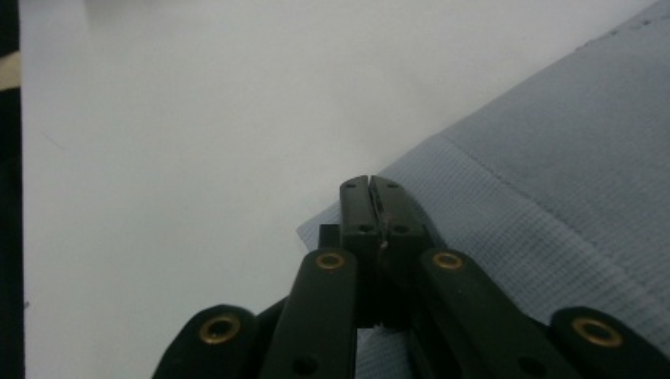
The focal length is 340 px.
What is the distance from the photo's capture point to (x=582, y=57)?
10.7 centimetres

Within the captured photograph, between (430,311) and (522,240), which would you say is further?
(522,240)

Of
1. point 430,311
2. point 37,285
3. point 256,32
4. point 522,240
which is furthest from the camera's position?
point 256,32

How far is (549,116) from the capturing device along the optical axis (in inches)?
3.82

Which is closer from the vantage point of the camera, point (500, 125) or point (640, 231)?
point (640, 231)

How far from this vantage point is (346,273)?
0.07 meters

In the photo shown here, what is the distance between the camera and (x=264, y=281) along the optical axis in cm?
11.5

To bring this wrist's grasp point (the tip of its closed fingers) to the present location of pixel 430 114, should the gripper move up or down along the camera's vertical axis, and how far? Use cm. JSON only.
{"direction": "up", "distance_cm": 3.5}

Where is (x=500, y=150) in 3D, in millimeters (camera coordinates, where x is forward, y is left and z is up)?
(96, -46, 11)

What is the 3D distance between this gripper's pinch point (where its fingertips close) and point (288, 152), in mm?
41

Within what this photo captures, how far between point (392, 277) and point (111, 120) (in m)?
0.16

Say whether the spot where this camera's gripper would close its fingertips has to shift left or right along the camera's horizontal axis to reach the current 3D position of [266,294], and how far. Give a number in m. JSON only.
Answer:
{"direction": "left", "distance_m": 0.031}

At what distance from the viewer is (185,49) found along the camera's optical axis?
6.88 inches

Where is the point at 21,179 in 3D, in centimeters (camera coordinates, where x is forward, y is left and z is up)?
(15.9, 14.6, 0.5)

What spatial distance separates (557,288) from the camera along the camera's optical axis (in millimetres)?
78

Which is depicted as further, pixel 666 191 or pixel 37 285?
pixel 37 285

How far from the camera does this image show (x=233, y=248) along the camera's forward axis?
0.401 ft

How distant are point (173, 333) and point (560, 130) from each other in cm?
13.4

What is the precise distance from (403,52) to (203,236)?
10.9 centimetres

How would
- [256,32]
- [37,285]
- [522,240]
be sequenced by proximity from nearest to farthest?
[522,240] → [37,285] → [256,32]

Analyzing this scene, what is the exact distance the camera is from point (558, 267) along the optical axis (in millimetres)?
79

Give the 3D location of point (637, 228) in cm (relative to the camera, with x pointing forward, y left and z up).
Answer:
(7.8, -7.0, -0.9)

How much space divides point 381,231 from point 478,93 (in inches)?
3.15

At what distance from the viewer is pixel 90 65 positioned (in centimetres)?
18.5

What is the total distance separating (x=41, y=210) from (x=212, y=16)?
0.406ft

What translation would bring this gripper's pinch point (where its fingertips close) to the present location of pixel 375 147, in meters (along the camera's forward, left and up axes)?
(0.016, -0.006, 0.022)

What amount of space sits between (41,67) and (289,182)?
0.577 feet
